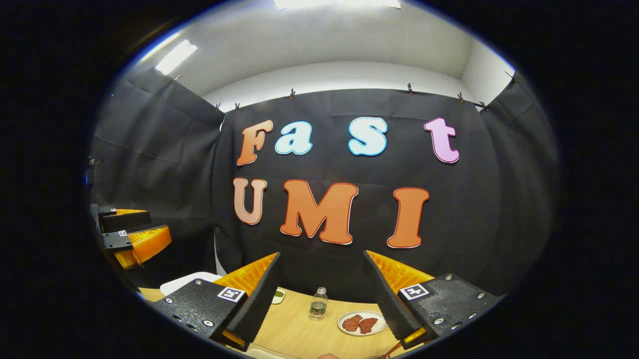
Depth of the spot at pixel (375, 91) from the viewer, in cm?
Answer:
73.3 centimetres
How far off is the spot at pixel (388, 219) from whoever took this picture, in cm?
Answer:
61.1 centimetres
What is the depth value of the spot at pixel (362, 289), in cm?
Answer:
57.5 centimetres
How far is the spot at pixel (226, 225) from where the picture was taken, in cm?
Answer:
90.3 centimetres
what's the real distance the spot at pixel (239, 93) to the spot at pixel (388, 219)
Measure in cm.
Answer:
167.3 centimetres
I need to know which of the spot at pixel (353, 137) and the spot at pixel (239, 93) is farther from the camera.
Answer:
the spot at pixel (239, 93)
